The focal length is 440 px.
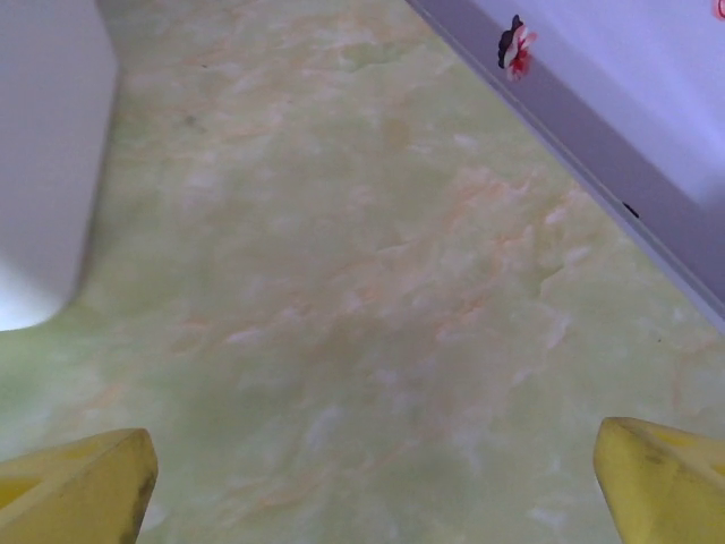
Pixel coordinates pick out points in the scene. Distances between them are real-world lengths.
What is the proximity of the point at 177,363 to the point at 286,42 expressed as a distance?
0.764 feet

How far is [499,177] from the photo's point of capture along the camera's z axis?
0.26m

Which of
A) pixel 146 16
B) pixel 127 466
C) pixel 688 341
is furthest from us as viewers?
pixel 146 16

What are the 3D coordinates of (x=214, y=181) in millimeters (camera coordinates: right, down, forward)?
(-84, -50, 243)

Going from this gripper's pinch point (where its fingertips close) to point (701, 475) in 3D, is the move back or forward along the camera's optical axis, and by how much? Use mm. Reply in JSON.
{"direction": "back", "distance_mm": 27}

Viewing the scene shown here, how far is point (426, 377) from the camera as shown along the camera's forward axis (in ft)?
0.65

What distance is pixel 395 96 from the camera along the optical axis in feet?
0.94

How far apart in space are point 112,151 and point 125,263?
77 mm

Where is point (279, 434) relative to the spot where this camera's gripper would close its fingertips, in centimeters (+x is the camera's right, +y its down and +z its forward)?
(-3.8, 3.0, 8.9)

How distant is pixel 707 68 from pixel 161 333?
0.32 m

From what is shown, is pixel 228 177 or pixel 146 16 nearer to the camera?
pixel 228 177

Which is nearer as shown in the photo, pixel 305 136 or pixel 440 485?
pixel 440 485

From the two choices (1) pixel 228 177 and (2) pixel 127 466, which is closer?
(2) pixel 127 466

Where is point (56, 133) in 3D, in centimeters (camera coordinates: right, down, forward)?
(-13.6, -6.1, 19.1)

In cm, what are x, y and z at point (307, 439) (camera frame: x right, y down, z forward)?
(-2.4, 6.9, 18.2)

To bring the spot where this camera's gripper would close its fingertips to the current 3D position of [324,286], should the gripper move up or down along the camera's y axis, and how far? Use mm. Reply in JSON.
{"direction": "up", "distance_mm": 30}

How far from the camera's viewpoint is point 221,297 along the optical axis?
21.0 centimetres

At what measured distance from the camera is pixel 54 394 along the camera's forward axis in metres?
0.18

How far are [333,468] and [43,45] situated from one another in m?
0.22

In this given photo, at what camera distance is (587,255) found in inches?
9.29

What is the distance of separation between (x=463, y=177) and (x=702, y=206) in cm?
15.3

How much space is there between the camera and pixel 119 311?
0.668 feet

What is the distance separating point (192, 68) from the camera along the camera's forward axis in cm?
28.7

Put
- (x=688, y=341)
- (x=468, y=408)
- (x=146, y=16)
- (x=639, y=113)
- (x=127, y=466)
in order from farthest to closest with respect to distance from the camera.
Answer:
1. (x=146, y=16)
2. (x=639, y=113)
3. (x=688, y=341)
4. (x=468, y=408)
5. (x=127, y=466)

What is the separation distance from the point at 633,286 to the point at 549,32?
201mm

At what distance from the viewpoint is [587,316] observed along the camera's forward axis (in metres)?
0.22

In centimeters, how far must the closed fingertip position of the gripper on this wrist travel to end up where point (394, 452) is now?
9.7
